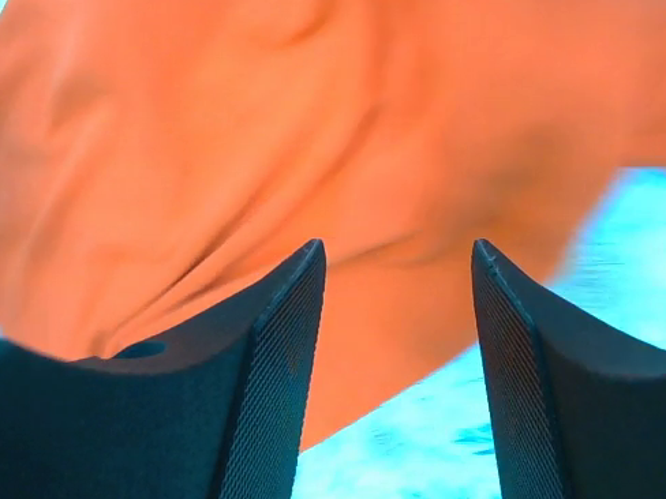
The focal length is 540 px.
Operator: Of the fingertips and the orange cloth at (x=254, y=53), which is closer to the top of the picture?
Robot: The orange cloth at (x=254, y=53)
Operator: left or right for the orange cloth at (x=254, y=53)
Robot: Left
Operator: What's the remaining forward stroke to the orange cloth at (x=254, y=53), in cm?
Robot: ~15.5 cm
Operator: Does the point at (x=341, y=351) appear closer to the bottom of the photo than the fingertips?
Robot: Yes
